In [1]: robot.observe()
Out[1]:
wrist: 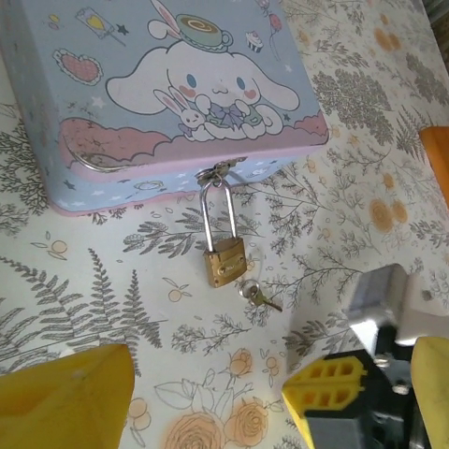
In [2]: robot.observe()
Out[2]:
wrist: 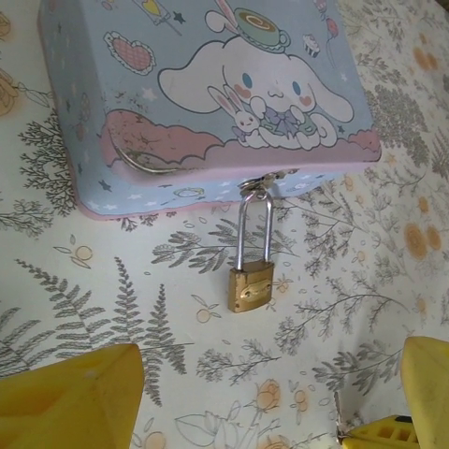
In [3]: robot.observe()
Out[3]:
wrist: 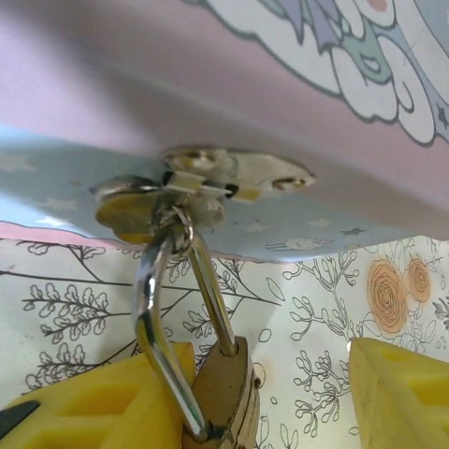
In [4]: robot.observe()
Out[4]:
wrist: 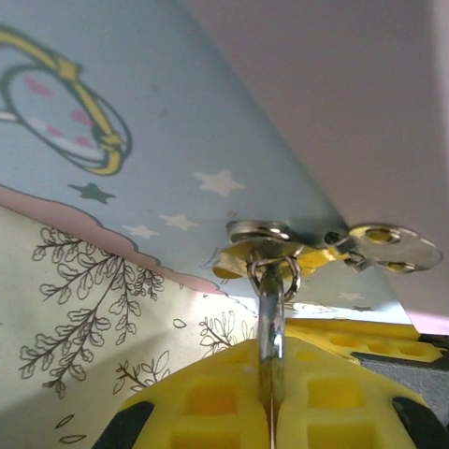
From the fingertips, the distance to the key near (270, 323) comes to 2.8 cm.
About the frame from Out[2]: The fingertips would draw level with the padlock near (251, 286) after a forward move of 10.8 cm.
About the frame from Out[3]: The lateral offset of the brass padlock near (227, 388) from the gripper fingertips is 1.0 cm left.
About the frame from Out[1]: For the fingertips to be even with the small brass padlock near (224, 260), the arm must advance 13.8 cm.
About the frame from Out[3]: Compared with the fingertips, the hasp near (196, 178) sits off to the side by 1.1 cm left.
